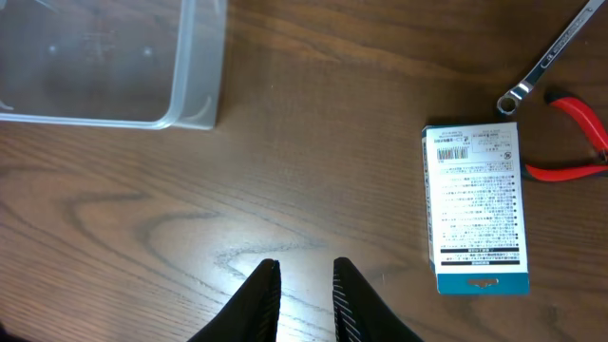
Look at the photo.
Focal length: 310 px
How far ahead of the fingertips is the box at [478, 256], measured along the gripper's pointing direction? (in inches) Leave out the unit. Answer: 5.5
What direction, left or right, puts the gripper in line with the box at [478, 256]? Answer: right
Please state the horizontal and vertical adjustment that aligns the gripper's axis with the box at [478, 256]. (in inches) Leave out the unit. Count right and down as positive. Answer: [6.0, 4.2]
